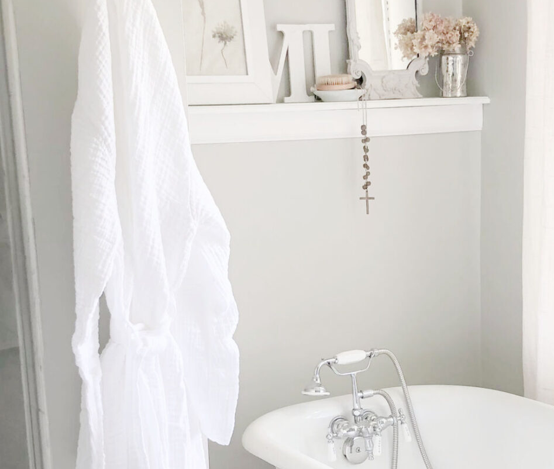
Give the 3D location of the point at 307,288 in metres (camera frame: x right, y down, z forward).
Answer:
(0.10, 0.17, 2.50)

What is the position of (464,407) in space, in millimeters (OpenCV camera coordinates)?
(549, 508, 2292)

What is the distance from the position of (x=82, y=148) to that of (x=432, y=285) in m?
1.73

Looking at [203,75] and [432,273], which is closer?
[203,75]

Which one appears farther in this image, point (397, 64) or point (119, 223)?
point (397, 64)

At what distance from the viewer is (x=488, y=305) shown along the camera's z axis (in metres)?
2.74

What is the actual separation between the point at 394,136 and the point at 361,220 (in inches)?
11.9

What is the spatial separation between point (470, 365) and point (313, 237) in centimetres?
79

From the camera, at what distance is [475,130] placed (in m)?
2.69

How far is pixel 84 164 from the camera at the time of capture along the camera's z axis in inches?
49.2

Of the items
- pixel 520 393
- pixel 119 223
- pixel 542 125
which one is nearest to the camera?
pixel 119 223

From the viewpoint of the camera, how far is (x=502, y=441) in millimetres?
2196

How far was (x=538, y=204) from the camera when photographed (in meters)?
2.28

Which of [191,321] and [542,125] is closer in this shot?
[191,321]

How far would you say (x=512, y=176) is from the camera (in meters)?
2.57

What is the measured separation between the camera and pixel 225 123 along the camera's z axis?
2.31 meters

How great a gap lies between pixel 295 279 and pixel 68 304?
1168 millimetres

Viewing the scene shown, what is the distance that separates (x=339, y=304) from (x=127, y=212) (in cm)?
135

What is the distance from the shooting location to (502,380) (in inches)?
105

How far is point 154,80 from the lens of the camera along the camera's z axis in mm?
1318

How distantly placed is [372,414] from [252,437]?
369 millimetres

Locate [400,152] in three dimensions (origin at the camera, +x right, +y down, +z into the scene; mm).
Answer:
(415, -277, 2592)

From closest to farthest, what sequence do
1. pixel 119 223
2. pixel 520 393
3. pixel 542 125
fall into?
pixel 119 223, pixel 542 125, pixel 520 393
